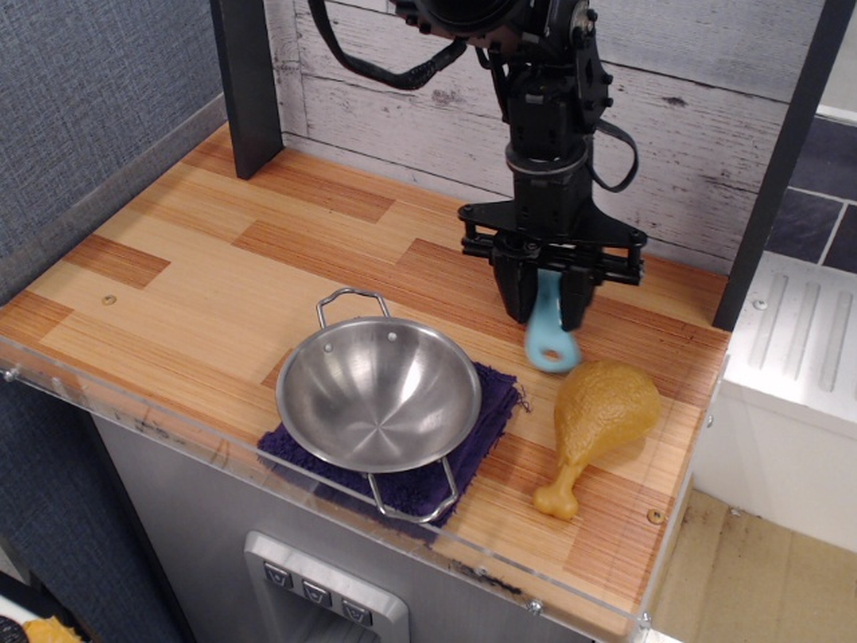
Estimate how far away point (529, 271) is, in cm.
47.7
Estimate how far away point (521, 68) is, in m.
0.399
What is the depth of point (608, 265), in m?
0.430
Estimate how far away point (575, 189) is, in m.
0.415
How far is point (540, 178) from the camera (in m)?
0.392
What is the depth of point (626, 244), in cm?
41.4
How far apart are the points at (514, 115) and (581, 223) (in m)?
0.076
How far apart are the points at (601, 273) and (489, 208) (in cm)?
7.1
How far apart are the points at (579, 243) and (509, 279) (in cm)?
5.0
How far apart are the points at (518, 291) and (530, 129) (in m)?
0.109
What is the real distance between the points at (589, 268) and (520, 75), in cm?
10.4
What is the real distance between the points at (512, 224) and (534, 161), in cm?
4.8
